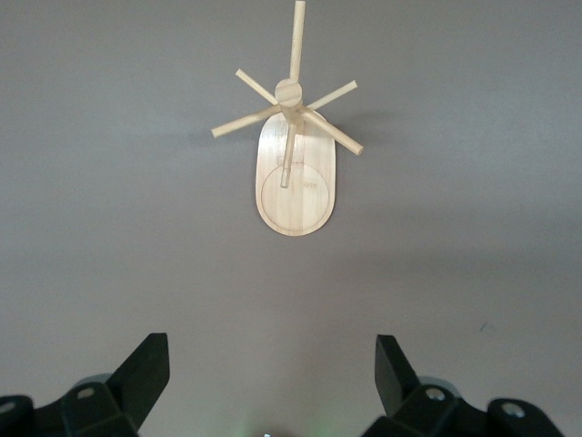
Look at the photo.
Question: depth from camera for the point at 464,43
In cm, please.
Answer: Somewhere near 57.5 centimeters.

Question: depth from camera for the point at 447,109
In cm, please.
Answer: Somewhere near 59.3 centimeters.

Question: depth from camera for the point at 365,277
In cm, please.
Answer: Somewhere near 64.4 centimeters.

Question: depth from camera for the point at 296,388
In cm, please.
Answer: Somewhere near 68.9 centimeters.

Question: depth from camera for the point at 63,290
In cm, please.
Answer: Somewhere near 67.1 centimeters.

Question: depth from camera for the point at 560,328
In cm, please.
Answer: Somewhere near 64.5 centimeters.

